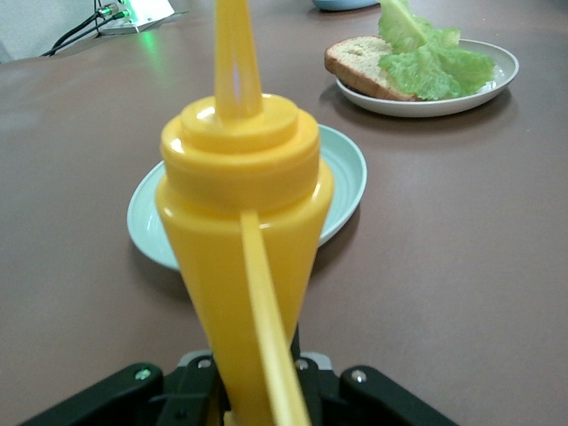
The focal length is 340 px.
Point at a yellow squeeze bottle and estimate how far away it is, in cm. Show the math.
Position in the image: (245, 190)
Opposite edges: (156, 204), (323, 220)
Size in pixels = sqrt((323 - 156)^2 + (220 - 204)^2) = 168 px
Real size: about 4.7 cm
Distance = focal length * real size / size in pixels = 340 * 4.7 / 168 = 9.5 cm
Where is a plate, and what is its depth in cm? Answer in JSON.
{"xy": [343, 157], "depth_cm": 30.2}
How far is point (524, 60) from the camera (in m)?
0.427
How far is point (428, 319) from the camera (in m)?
0.197
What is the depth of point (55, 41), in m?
0.989
